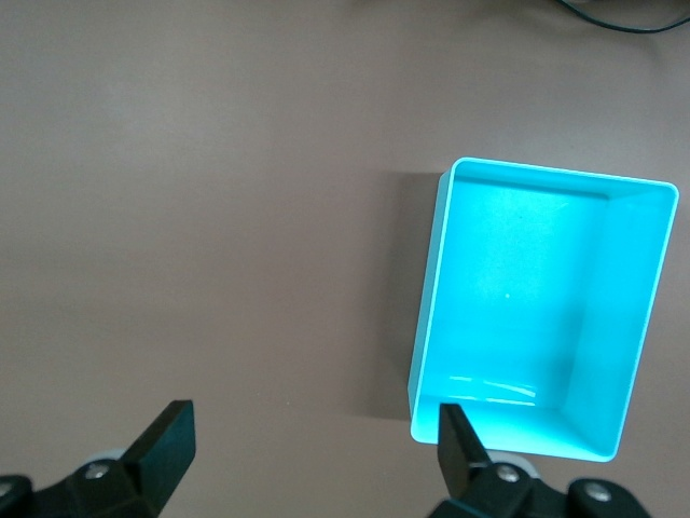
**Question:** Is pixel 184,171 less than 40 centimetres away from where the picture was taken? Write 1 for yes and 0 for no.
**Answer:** 0

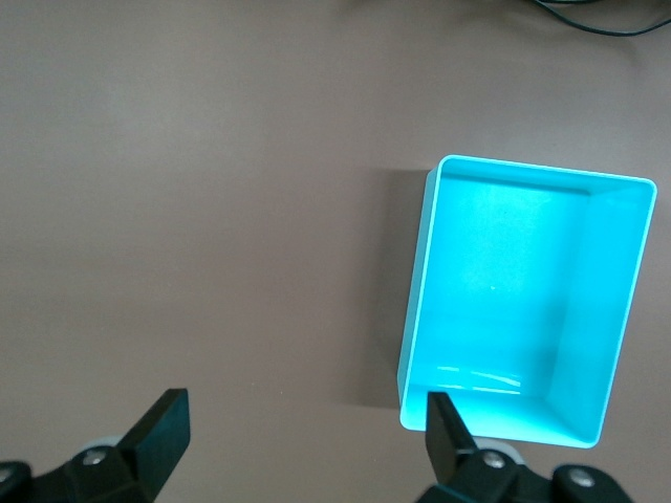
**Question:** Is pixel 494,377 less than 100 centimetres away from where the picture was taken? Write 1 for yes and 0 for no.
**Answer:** 1

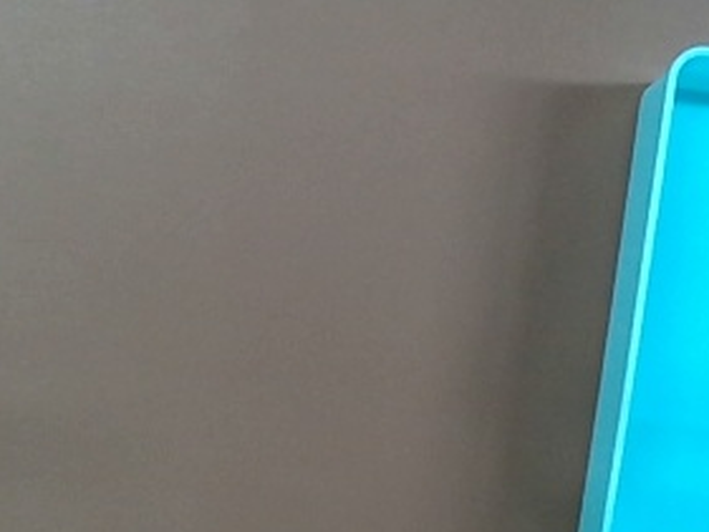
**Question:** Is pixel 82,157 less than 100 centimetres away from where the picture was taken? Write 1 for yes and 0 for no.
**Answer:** 1

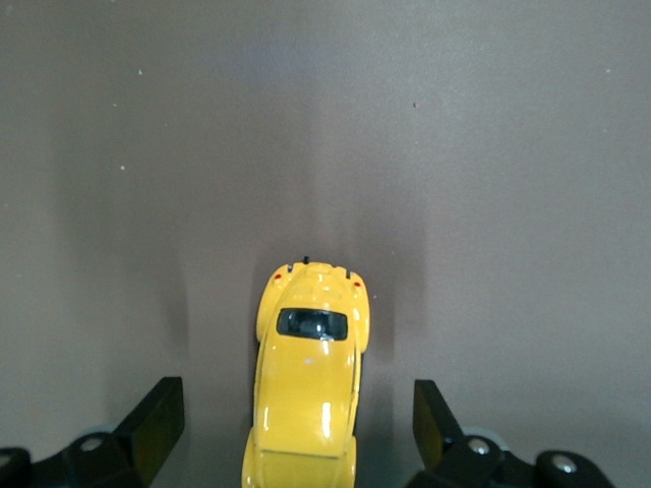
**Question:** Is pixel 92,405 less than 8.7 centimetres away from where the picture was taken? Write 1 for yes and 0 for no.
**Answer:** 0

